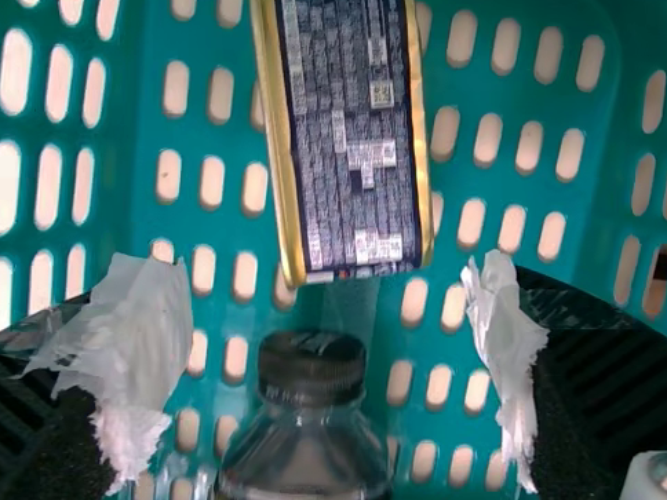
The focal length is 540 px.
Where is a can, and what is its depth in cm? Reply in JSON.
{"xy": [352, 123], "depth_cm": 16.7}
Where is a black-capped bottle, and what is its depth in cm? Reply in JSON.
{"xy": [302, 495], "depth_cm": 17.6}
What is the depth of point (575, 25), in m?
0.212
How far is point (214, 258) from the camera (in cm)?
22.5
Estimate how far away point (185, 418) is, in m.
0.240
